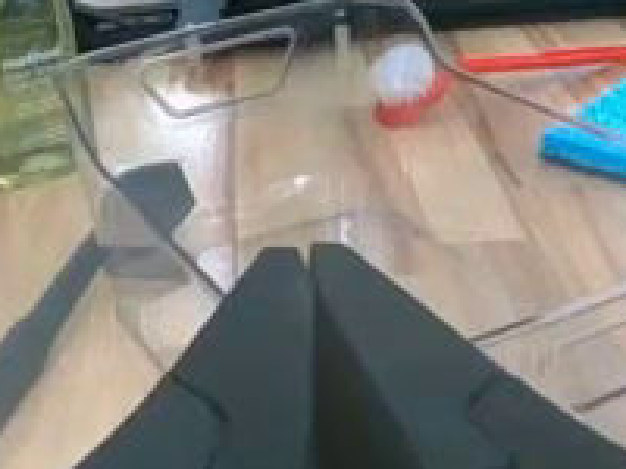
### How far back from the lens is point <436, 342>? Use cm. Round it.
8

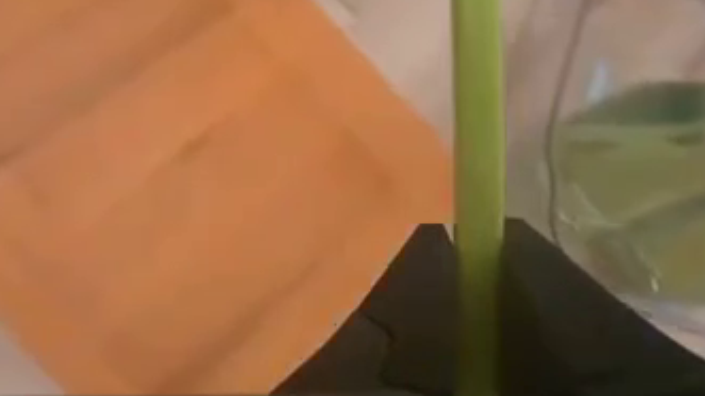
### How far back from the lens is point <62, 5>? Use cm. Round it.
35

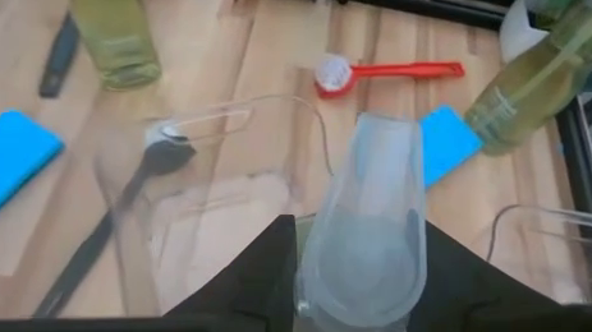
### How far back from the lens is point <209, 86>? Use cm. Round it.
46

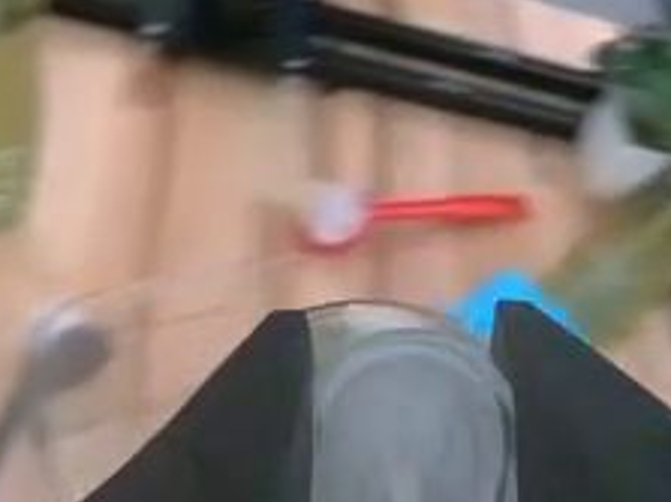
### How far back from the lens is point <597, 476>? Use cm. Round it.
7

